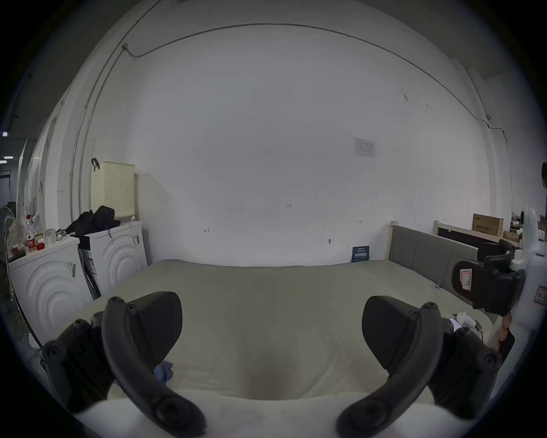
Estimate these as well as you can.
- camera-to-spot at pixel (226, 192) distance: 118.6 cm
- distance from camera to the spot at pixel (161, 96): 102.4 cm
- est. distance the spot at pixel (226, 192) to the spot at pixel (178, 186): 42.7 cm
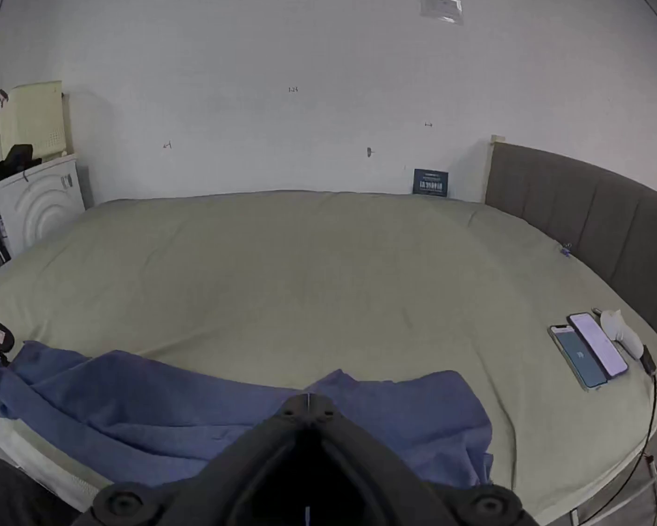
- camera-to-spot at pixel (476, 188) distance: 120.7 cm
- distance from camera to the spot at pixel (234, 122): 106.6 cm
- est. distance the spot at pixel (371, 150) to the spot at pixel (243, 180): 61.2 cm
